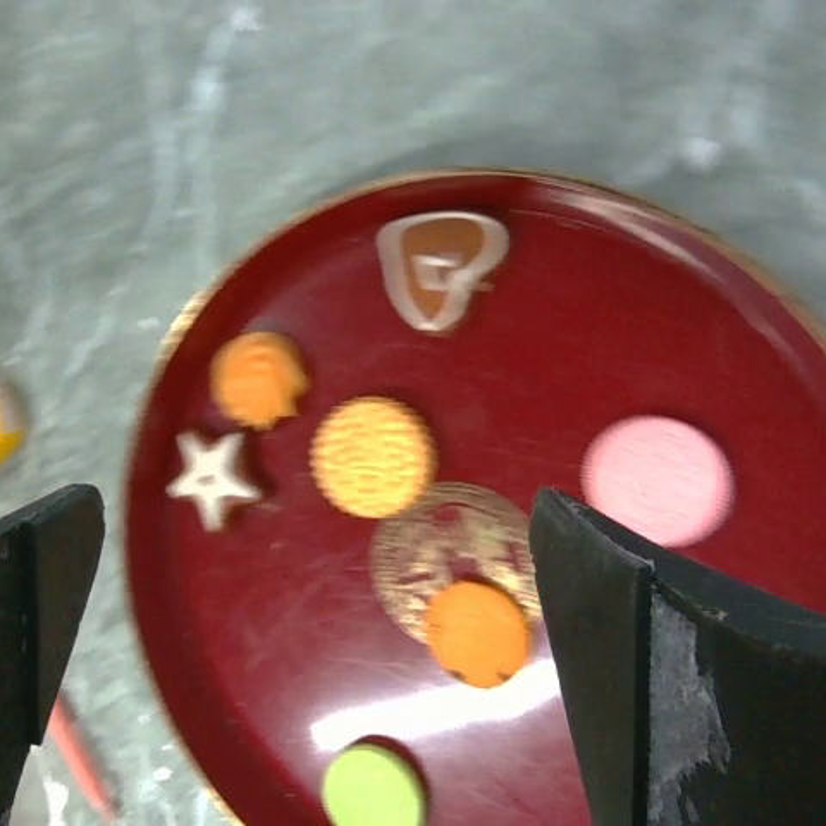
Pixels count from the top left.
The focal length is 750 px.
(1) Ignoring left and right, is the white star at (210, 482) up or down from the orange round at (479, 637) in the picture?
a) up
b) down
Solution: a
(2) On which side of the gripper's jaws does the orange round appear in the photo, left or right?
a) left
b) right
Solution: b
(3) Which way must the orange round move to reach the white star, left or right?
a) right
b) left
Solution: b
